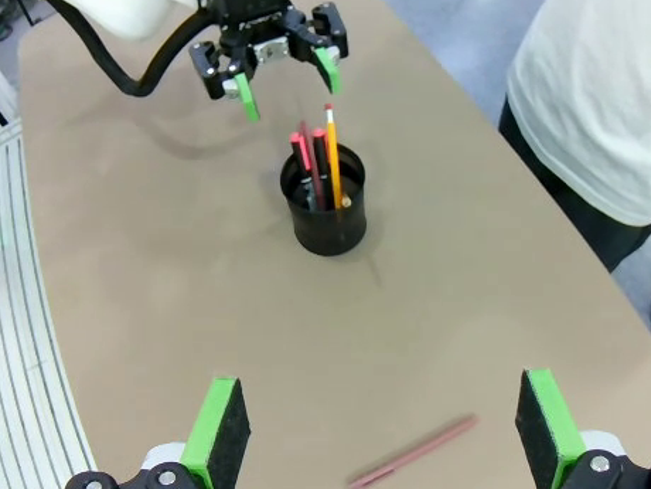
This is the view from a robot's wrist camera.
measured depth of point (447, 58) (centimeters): 195
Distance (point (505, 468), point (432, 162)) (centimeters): 36
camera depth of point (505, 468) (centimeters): 45
